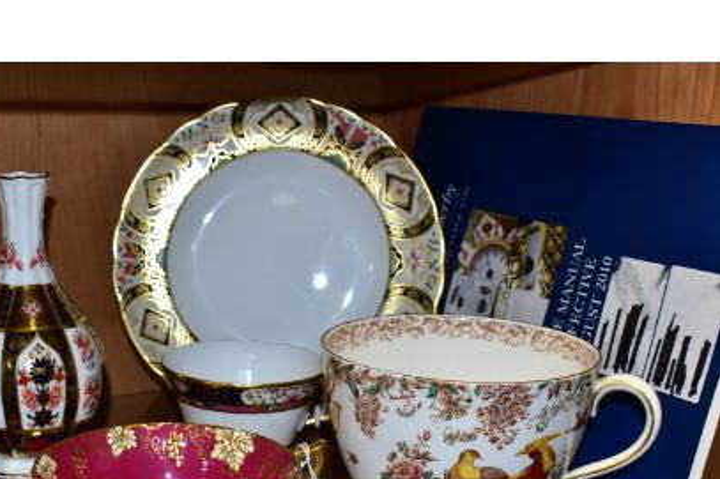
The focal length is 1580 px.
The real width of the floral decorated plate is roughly 8.0 in.
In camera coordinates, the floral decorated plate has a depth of 40.0 in.
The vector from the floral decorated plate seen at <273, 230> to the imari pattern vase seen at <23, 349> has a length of 7.9 in.
